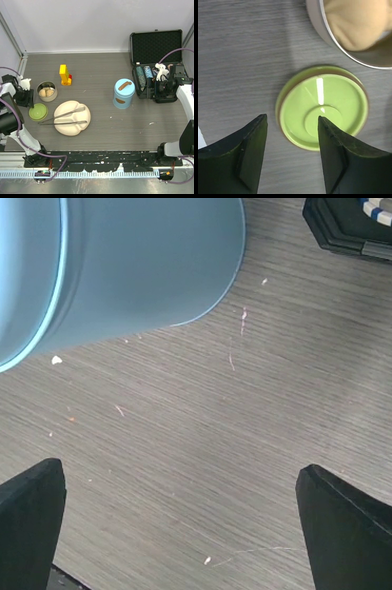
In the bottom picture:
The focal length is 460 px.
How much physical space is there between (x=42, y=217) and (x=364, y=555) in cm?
11.7

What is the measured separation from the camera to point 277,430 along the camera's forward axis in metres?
0.274

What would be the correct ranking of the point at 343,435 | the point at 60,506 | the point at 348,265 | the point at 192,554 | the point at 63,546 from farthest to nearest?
the point at 63,546
the point at 192,554
the point at 343,435
the point at 348,265
the point at 60,506

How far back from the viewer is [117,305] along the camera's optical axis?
0.579 feet

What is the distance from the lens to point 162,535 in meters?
0.336

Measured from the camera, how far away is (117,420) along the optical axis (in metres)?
0.331

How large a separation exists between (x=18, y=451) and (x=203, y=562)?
0.617 ft

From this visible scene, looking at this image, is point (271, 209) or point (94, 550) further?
point (94, 550)

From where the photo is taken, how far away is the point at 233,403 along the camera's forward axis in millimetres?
284

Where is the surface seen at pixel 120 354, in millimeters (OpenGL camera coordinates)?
(-52, 27, -315)

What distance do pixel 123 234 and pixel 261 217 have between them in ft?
0.377

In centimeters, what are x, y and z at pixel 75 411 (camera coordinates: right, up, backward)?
(-9.3, -1.4, -34.8)

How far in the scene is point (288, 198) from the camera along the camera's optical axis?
0.241 meters

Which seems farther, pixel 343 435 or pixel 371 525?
pixel 343 435

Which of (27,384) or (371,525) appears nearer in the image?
(371,525)

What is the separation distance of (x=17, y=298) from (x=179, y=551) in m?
0.251

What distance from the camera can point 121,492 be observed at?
13.60 inches

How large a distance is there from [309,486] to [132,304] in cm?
10.2

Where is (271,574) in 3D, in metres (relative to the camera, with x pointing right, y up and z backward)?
(0.050, -0.121, -0.300)

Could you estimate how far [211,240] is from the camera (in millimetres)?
221

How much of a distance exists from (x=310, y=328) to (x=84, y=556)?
0.887 feet

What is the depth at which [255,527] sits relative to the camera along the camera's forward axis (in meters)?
0.297

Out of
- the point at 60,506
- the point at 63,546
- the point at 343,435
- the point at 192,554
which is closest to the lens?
the point at 60,506
